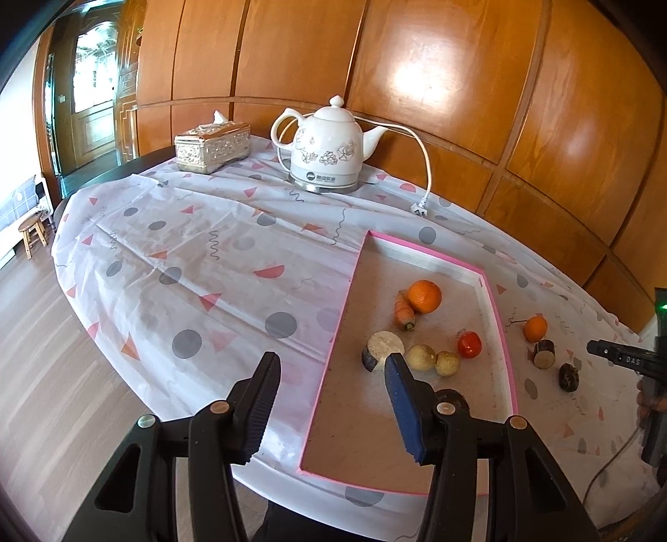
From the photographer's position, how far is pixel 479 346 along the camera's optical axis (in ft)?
0.789

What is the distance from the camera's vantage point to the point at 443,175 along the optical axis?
50.3 cm

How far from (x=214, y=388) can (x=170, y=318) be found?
91 mm

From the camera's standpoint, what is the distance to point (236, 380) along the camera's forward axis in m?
0.197

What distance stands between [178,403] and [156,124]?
1.223m

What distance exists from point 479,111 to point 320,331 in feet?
1.777

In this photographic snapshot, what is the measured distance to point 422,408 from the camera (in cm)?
7.6

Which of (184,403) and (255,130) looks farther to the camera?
(255,130)

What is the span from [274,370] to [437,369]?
0.585 ft

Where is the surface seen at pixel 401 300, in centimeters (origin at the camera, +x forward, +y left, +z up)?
(27.7, -7.7, -1.1)

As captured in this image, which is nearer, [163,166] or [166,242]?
[166,242]

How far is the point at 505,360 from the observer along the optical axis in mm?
224

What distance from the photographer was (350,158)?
1.460 feet

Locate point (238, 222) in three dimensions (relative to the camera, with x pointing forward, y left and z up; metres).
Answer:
(0.364, 0.142, 0.104)

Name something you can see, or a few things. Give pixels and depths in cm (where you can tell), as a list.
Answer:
- silver tissue box (211, 145): 46.1 cm
- cut white slice (382, 349)
- carrot (403, 315): 25.4 cm
- patterned cloth (188, 266): 28.0 cm
- pink-rimmed tray (506, 358): 22.5 cm
- white kettle (327, 151): 42.5 cm

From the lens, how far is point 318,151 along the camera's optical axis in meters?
0.428

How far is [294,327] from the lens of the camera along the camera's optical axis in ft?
0.810

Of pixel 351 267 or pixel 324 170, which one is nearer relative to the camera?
pixel 351 267
